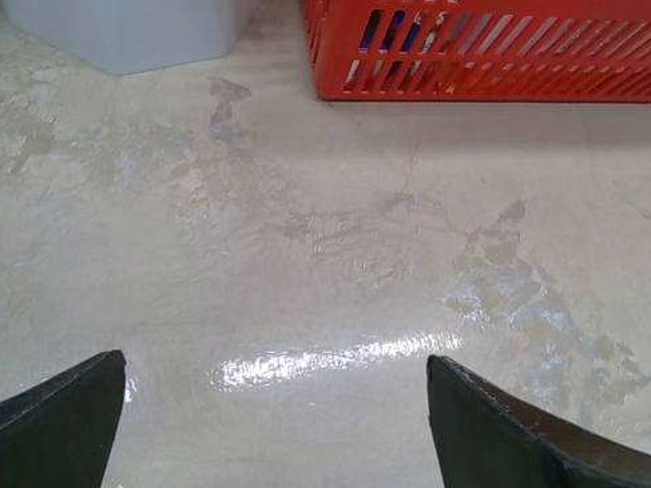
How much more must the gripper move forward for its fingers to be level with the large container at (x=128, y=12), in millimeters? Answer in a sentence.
The gripper's remaining advance to be level with the large container at (x=128, y=12) is 278 mm.

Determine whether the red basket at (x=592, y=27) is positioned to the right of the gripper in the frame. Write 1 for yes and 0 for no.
1

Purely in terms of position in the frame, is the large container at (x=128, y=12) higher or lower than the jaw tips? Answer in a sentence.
In the frame, the large container at (x=128, y=12) appears higher than the jaw tips.

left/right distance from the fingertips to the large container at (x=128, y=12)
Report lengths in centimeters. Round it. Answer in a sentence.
Seen from the wrist camera, the large container at (x=128, y=12) is offset from the fingertips by 10 cm left.

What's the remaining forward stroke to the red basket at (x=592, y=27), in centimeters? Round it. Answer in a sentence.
Ignoring sideways offset, the red basket at (x=592, y=27) is ahead of the fingertips along the gripper's axis by 28 cm.

